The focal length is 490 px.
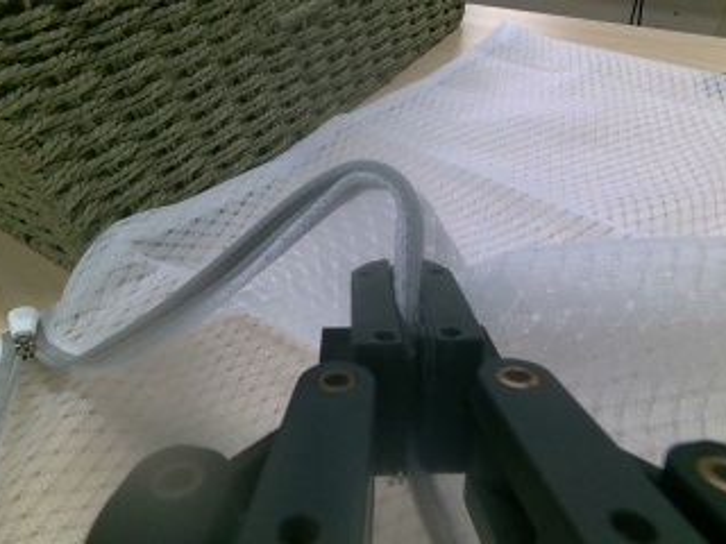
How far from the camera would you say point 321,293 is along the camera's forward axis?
7.81 inches

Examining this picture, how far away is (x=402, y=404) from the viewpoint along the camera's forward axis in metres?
0.082

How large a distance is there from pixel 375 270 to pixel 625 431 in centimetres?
9.6

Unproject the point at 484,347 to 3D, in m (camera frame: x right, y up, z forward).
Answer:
(0.019, -0.012, 0.079)

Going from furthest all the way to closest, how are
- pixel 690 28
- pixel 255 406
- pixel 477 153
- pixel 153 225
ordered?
pixel 690 28 → pixel 477 153 → pixel 153 225 → pixel 255 406

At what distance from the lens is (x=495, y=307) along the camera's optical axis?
0.172 metres

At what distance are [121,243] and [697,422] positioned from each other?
228mm

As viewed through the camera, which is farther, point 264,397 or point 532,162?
point 532,162

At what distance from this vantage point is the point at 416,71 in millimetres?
364

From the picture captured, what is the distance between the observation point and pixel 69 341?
0.197 m

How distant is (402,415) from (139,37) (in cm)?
19.7

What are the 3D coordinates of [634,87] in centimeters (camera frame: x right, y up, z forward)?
(17.3, 11.8, 31.4)

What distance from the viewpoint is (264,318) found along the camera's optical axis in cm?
19.8

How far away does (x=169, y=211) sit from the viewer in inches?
9.33

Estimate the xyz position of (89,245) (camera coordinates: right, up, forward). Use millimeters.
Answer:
(-122, 12, 217)

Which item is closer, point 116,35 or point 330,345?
point 330,345

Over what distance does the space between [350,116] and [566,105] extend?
13.4cm

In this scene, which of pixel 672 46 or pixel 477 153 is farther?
pixel 672 46

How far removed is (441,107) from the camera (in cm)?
31.6

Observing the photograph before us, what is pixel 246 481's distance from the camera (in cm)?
6.1

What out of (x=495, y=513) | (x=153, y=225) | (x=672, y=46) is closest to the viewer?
(x=495, y=513)

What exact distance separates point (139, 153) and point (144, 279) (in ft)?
0.188

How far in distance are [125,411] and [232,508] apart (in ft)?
0.464
